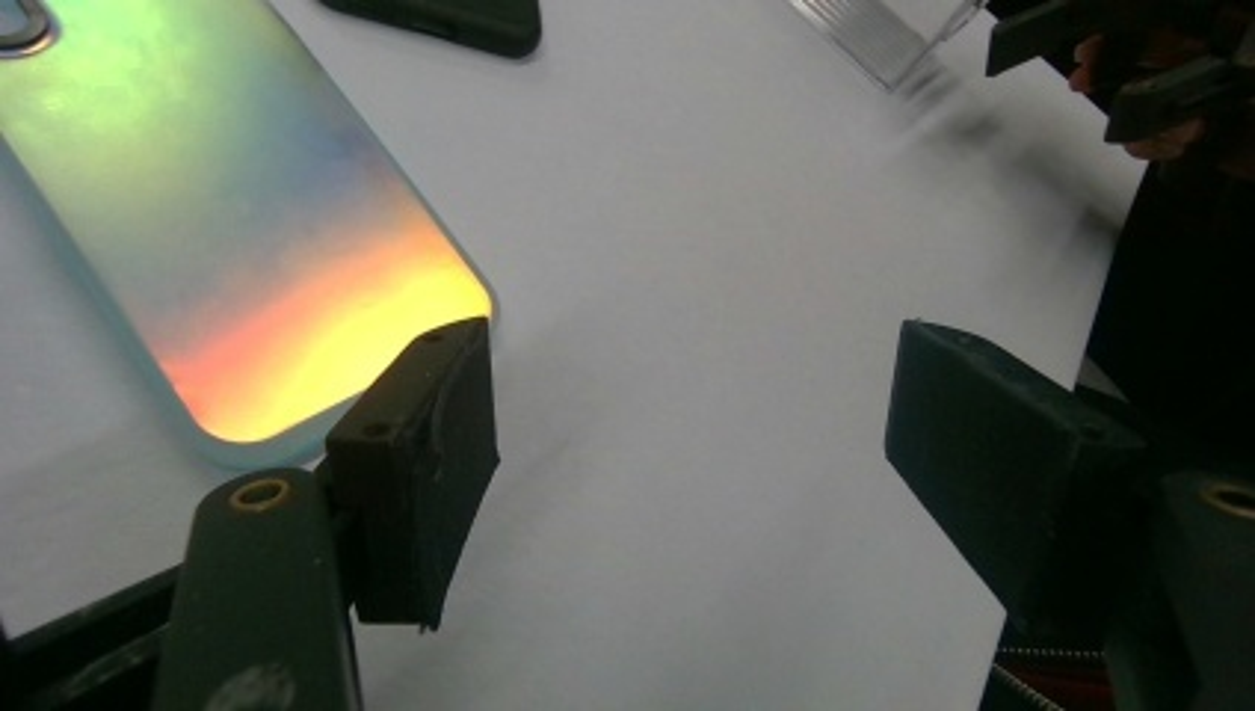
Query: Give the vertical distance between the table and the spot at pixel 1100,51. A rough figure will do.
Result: 6 centimeters
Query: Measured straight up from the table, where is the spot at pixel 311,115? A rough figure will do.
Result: 0 centimeters
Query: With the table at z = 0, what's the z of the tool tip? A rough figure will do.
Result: 6 centimeters
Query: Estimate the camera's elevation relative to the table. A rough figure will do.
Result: 15 centimeters
